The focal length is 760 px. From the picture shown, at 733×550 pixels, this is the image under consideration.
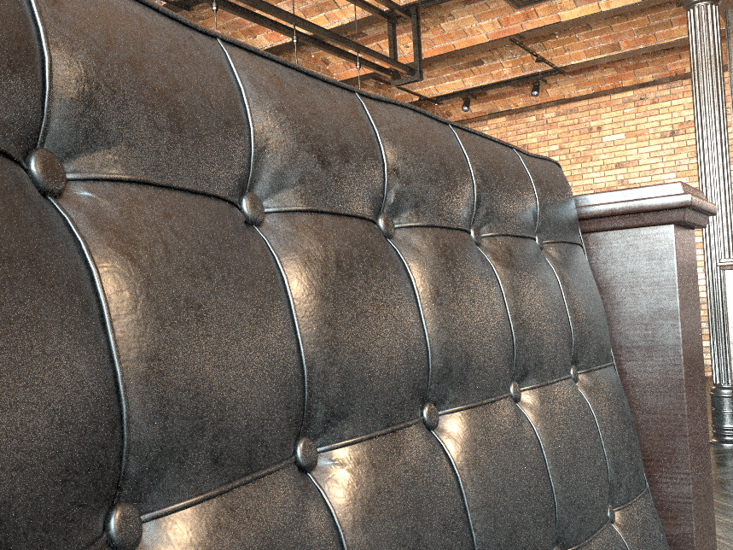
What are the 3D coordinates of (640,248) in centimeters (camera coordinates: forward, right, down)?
(108, 40, -4)

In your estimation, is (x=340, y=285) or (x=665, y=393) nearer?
(x=340, y=285)

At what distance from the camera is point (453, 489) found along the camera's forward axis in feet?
2.04

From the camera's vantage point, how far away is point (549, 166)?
1.07 metres

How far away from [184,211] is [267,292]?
0.08 metres

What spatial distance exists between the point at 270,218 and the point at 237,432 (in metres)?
0.18

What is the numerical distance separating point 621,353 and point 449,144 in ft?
1.60

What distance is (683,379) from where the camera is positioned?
1048 millimetres

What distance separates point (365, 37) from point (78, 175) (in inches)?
295

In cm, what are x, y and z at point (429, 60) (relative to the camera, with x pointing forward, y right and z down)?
(765, 64, -217)

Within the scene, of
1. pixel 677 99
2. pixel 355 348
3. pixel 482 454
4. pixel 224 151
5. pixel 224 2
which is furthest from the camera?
pixel 677 99

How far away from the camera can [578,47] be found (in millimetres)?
7835

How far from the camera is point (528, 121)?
1006 cm

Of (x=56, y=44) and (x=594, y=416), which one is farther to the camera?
(x=594, y=416)

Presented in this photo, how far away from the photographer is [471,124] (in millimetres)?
10545

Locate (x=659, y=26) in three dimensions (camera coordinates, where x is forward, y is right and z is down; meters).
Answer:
(7.34, 2.86, -2.43)

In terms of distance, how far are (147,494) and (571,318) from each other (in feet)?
2.26

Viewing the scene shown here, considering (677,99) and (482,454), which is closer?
(482,454)

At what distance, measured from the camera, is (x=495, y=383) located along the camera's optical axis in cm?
73

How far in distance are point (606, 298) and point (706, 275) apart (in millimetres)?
4234

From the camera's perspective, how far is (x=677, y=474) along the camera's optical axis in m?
1.05

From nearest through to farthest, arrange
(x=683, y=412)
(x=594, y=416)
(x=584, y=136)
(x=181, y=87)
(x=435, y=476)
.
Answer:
(x=181, y=87) → (x=435, y=476) → (x=594, y=416) → (x=683, y=412) → (x=584, y=136)

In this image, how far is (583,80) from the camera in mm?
9065
